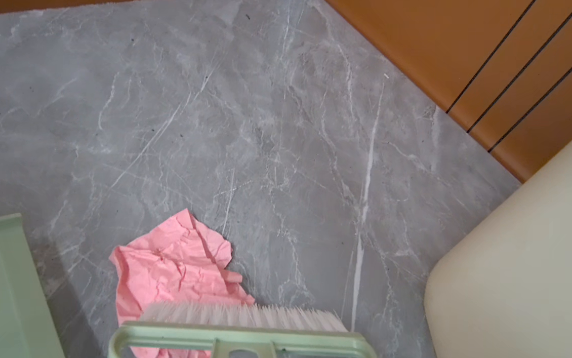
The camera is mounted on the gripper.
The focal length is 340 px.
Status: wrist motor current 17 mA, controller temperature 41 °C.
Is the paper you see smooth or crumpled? Crumpled
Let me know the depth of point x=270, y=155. 34.7 cm
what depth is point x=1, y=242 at 20.6 cm
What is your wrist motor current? 17 mA
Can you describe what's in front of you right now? I'm looking down at a grey surface with a white-veined marble pattern. A piece of pink paper lies near the bottom, beside a pale green brush with white bristles. There's another pale green object at the left edge, a rounded cream object on the right, and orange-brown panels along the top.
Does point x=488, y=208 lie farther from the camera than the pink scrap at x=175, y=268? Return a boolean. true
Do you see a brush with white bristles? Yes, there's one at the bottom of my view.
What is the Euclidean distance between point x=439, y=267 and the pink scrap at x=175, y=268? 20.4 cm
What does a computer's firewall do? Filters network traffic to block unwanted connections
